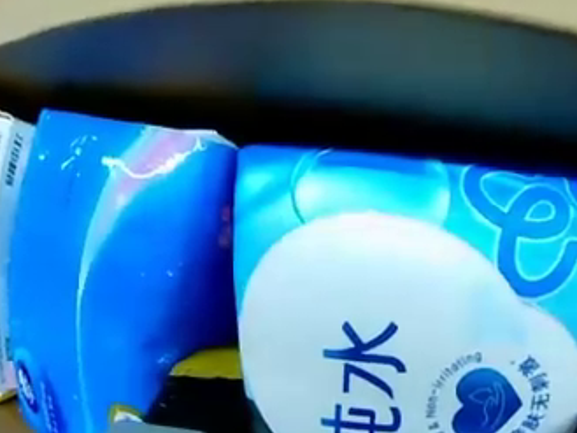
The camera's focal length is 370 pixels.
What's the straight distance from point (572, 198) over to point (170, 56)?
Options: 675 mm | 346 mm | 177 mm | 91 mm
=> 91 mm
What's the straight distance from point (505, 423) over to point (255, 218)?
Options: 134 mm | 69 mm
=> 69 mm
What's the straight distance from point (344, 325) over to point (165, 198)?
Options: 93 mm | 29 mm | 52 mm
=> 52 mm
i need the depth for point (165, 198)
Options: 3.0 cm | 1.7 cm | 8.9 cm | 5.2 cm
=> 8.9 cm
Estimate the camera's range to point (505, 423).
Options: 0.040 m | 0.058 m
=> 0.058 m
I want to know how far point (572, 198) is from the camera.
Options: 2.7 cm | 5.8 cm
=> 5.8 cm
